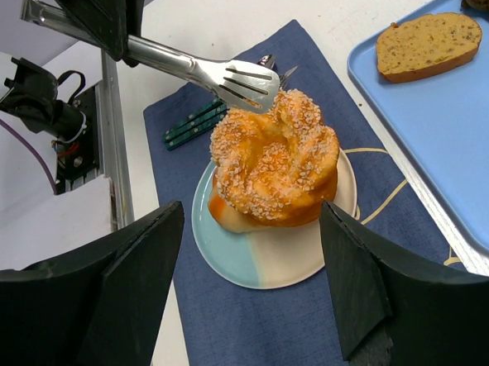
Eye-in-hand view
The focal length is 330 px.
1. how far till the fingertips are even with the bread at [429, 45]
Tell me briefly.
About 10.5 inches along the axis.
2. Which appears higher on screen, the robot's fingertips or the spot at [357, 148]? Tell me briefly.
In the photo, the spot at [357, 148] appears higher than the robot's fingertips.
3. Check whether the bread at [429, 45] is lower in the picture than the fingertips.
Nope.
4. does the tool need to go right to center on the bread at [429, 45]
yep
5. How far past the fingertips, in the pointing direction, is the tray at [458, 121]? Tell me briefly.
7.1 inches.
